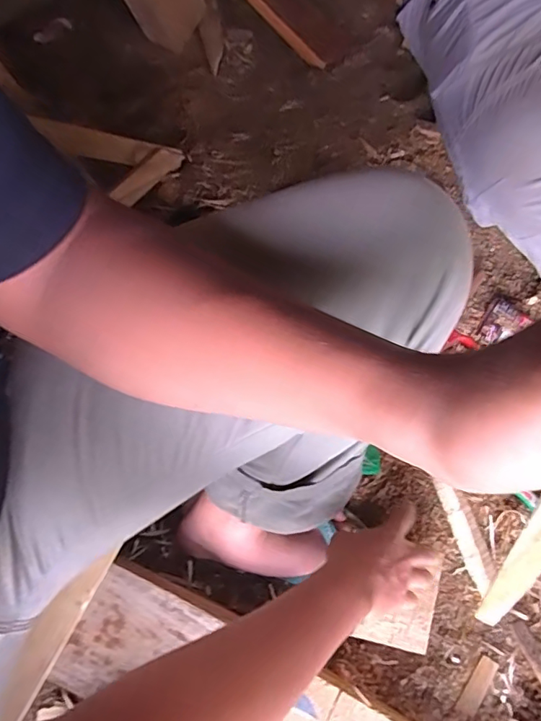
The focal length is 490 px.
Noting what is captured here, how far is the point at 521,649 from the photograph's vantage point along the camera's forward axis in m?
0.536

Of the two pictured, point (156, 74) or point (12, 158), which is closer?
point (12, 158)

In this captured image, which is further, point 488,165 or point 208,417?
point 488,165

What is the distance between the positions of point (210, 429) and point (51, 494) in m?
0.129

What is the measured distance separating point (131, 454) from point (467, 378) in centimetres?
28.4

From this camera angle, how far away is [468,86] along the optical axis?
609mm

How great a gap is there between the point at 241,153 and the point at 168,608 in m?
0.699

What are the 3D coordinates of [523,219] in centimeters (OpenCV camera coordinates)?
(32.0, -17.6, 57.6)

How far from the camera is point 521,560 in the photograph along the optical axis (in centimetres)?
26.4

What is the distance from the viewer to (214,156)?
872 millimetres

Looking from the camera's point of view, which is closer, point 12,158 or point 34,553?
point 12,158

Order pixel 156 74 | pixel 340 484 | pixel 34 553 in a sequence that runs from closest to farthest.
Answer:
pixel 34 553, pixel 340 484, pixel 156 74

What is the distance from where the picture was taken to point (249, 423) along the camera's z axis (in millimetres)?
339

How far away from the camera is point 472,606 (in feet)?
1.875

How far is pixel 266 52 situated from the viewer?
3.393ft

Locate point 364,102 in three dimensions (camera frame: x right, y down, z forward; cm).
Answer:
(19.1, -48.7, 94.7)

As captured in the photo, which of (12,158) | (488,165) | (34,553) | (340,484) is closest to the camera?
(12,158)

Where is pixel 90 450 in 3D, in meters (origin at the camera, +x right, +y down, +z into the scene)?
(-0.119, 0.066, 0.376)

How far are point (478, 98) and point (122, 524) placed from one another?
61.7 centimetres

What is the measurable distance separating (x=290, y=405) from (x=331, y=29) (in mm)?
1028

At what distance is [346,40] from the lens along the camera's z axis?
98.6cm

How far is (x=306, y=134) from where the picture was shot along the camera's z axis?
3.015ft

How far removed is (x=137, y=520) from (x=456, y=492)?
0.409 metres
